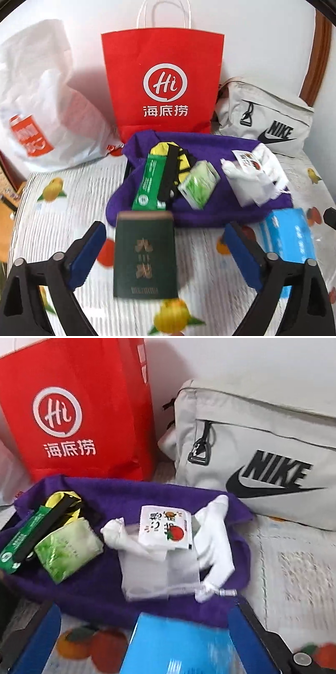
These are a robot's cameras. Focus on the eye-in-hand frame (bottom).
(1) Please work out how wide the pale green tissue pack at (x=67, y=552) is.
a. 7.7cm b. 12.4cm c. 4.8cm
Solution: a
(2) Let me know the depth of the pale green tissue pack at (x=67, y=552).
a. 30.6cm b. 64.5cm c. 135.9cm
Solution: a
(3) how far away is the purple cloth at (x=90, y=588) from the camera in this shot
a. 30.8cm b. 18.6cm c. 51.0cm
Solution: a
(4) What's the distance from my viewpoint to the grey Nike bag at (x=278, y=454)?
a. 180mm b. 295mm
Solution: b
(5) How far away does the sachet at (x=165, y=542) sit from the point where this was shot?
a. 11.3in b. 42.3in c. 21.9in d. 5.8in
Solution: a
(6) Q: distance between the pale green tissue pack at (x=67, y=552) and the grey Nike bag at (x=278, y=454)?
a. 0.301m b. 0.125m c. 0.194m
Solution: a
